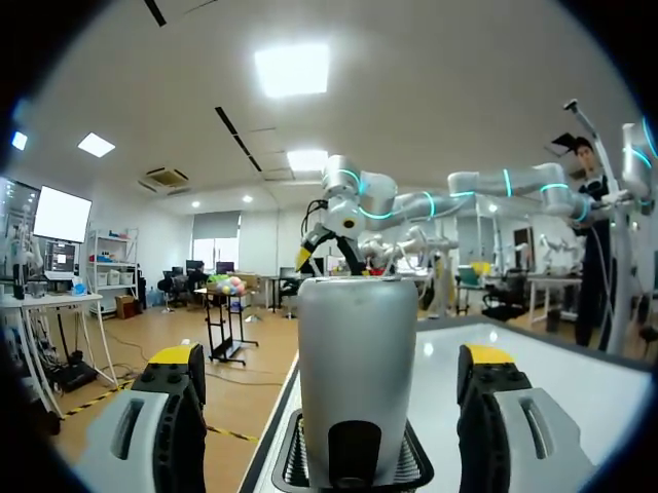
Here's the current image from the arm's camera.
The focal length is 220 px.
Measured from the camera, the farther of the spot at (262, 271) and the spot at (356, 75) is the spot at (262, 271).
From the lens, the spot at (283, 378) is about 1.7 m away.
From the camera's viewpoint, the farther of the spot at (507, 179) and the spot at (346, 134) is the spot at (346, 134).
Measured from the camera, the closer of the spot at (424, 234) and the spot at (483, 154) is the spot at (424, 234).
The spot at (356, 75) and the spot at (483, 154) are 2.4 m apart.
